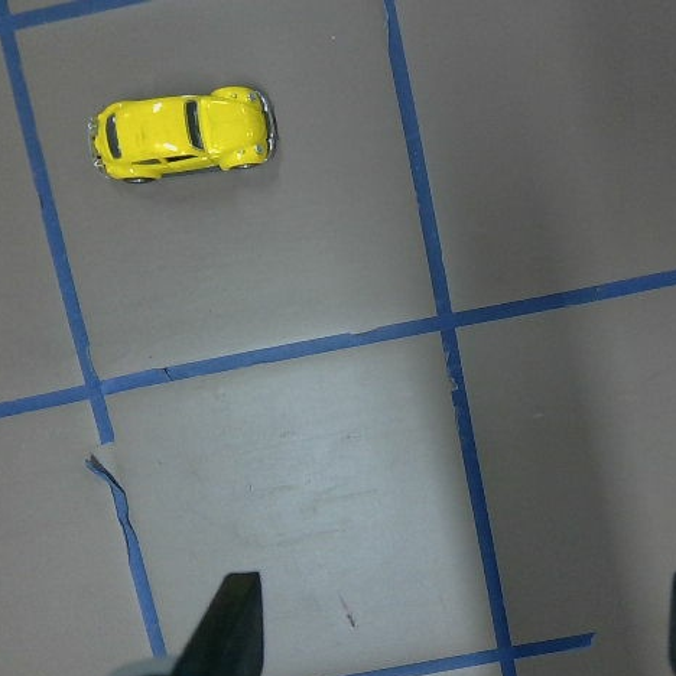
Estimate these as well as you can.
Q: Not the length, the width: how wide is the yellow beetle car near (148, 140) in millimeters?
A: 44 millimeters
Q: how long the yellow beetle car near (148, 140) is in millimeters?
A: 115 millimeters
